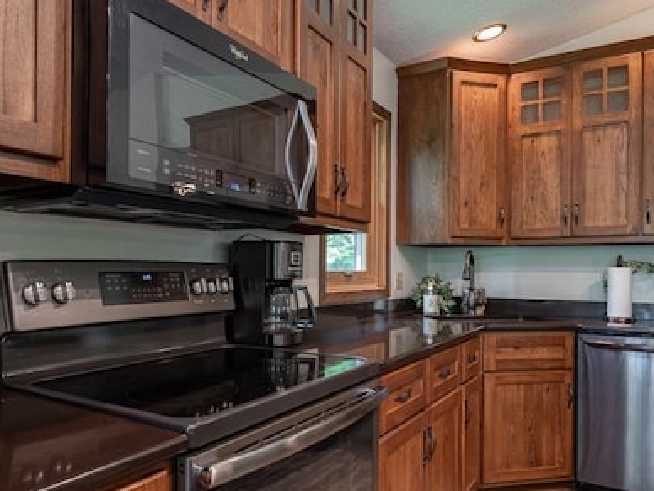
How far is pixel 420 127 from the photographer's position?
3324 millimetres

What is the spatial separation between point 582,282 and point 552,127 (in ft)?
3.21

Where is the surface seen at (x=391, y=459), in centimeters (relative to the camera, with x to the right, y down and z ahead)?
(21, 69, 170)

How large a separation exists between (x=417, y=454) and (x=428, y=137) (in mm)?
1994

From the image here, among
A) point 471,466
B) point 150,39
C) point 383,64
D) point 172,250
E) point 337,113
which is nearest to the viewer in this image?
point 150,39

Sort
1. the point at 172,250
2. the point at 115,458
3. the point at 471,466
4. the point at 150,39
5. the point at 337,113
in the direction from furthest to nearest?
the point at 471,466 > the point at 337,113 > the point at 172,250 > the point at 150,39 > the point at 115,458

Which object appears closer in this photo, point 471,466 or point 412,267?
point 471,466

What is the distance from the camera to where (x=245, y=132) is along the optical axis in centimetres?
144

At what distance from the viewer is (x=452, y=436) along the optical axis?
232cm

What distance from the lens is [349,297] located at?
9.01ft

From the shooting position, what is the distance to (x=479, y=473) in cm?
271

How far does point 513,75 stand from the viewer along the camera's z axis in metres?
3.41

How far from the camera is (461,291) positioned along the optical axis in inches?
143

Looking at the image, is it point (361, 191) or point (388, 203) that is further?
point (388, 203)

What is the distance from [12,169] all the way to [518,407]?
8.57 feet

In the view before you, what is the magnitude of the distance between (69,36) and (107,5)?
0.09 metres

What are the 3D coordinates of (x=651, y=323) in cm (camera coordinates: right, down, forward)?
(179, 43, 301)

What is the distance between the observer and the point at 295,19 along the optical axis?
176 centimetres

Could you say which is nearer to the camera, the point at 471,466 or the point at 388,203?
the point at 471,466

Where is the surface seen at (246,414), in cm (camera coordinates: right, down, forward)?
(-16, 33, 101)

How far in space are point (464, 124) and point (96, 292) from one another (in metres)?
2.53

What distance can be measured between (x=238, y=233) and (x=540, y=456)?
6.67 ft

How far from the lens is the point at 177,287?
160 cm
